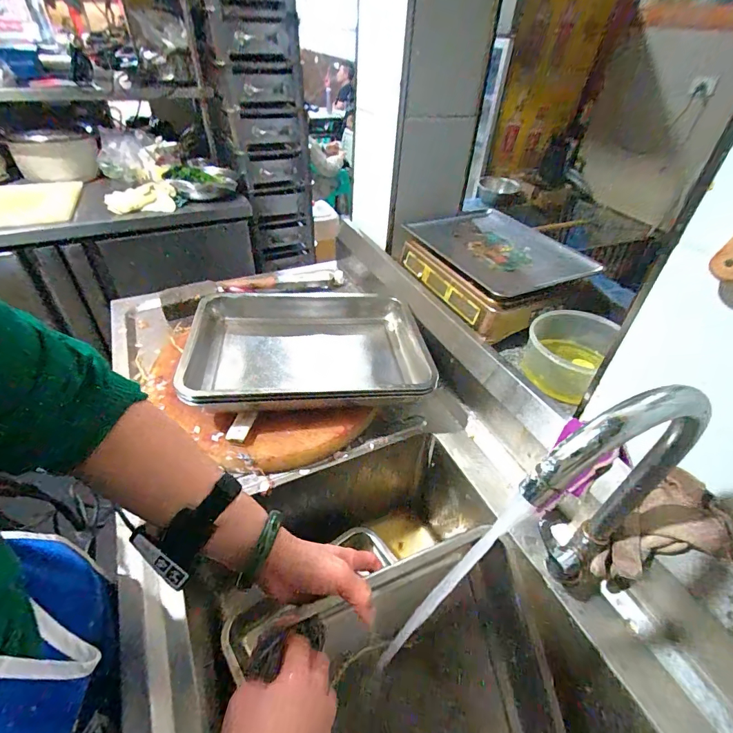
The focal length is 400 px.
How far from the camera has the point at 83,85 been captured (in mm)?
1404

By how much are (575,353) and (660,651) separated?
0.430 meters

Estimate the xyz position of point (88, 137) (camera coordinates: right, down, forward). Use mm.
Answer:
(-1035, -853, 1508)

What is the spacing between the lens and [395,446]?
0.718 m

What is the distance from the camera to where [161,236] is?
1.385m

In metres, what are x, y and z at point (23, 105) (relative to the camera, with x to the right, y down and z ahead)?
(-1.245, -0.949, 1.470)

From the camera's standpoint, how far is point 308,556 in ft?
1.279

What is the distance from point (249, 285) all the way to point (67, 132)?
3.922 feet

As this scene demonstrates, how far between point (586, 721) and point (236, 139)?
176.8 centimetres

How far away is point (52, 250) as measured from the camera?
4.271 feet

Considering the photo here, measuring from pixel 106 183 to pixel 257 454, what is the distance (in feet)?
4.947

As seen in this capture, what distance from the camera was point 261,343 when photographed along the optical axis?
75.3 cm

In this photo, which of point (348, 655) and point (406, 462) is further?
point (406, 462)

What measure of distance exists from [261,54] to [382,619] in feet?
5.336

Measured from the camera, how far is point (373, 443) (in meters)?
0.651

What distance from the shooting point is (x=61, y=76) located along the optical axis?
1393 mm

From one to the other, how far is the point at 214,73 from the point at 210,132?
0.191 metres

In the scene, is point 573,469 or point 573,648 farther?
point 573,648

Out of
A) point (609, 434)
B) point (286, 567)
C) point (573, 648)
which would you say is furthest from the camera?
point (573, 648)

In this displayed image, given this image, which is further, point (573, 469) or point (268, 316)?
point (268, 316)

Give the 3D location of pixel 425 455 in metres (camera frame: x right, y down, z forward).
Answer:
(0.103, 0.156, 0.707)

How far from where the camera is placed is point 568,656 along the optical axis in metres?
0.481

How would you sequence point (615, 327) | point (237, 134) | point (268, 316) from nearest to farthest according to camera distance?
point (615, 327) → point (268, 316) → point (237, 134)
